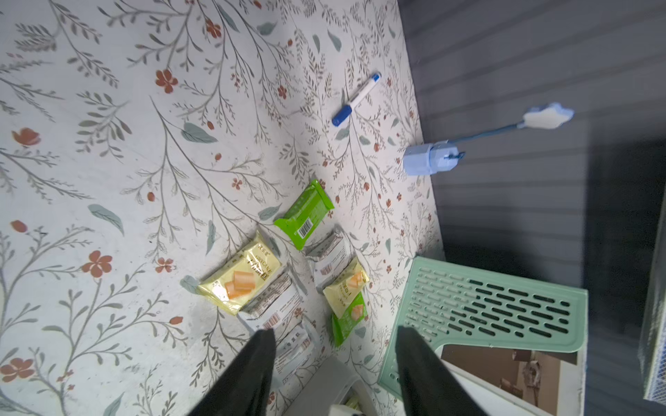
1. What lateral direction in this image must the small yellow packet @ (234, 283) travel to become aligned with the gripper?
right
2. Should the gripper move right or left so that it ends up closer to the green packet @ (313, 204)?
left
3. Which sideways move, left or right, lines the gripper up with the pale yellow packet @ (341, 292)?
right
